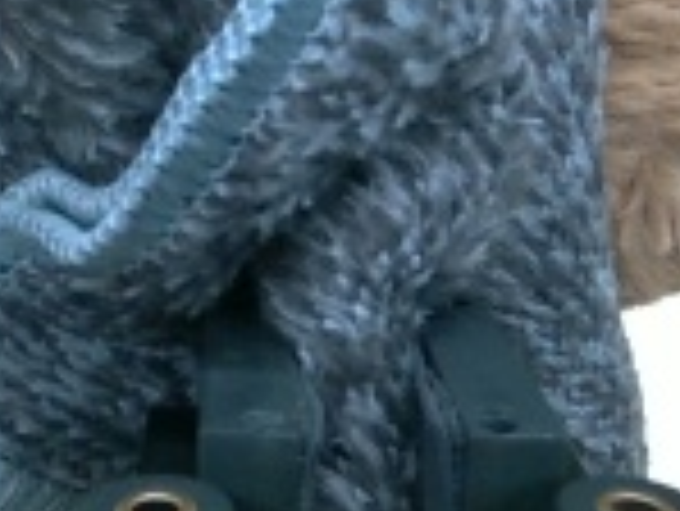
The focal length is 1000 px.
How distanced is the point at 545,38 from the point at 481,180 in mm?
14

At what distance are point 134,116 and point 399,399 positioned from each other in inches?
1.29

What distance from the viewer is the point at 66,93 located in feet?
0.261

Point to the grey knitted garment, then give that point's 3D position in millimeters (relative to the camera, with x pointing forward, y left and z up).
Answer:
(198, 38), at (78, 11, 17)

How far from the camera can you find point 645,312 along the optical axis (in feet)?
0.780

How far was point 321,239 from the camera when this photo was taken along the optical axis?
8.5 centimetres

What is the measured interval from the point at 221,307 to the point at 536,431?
0.030 meters

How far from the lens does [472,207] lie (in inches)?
3.47

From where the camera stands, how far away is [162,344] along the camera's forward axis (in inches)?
3.55

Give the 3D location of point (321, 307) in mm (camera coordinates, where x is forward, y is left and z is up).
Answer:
(85, 2, -5)

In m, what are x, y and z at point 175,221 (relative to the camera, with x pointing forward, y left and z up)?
(0.081, 0.014, 0.003)

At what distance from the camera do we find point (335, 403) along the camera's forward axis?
0.085 m

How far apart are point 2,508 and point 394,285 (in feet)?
0.138

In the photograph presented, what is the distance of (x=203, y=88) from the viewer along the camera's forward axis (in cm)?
7.6

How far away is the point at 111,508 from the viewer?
0.069 m
